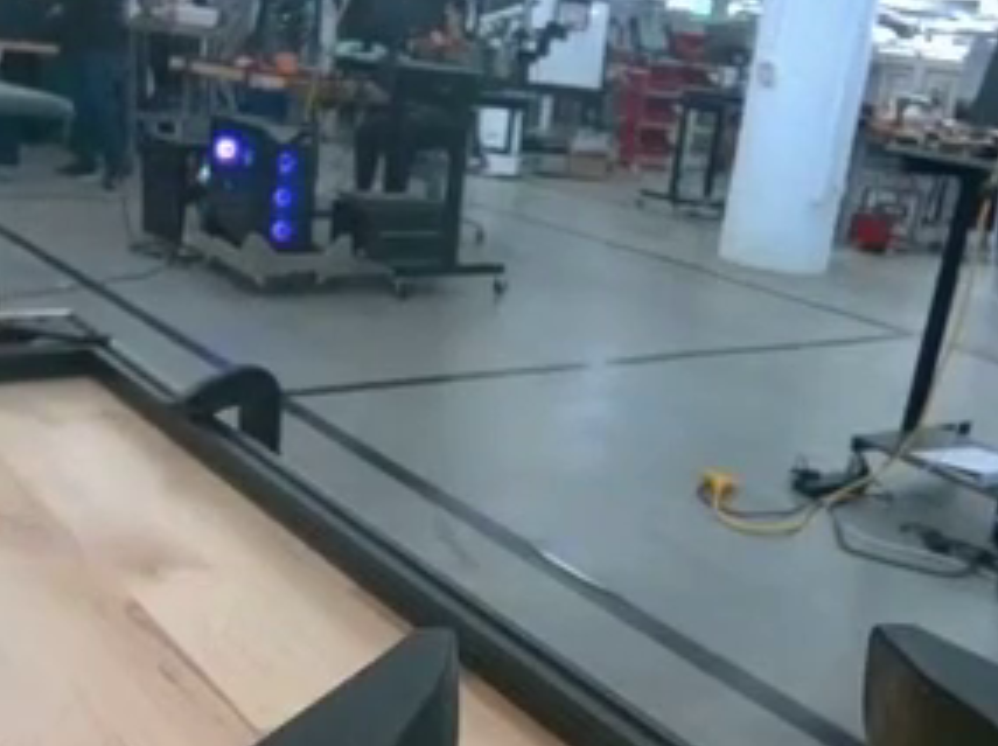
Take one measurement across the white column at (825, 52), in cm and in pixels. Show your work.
Actual size ≈ 51.2 cm
Edges: (756, 39), (866, 60)
Apparent size = √((866 - 756)² + (60 - 39)²) = 112 px
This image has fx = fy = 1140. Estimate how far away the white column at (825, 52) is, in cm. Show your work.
Distance = focal length × actual size / apparent size = 1140 × 51.2 / 112 = 521.1 cm
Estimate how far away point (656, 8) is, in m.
5.738
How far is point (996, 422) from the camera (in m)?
4.260
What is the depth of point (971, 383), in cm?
467.6
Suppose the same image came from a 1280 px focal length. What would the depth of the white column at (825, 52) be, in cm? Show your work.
Distance = focal length × actual size / apparent size = 1280 × 51.2 / 112 = 585.1 cm
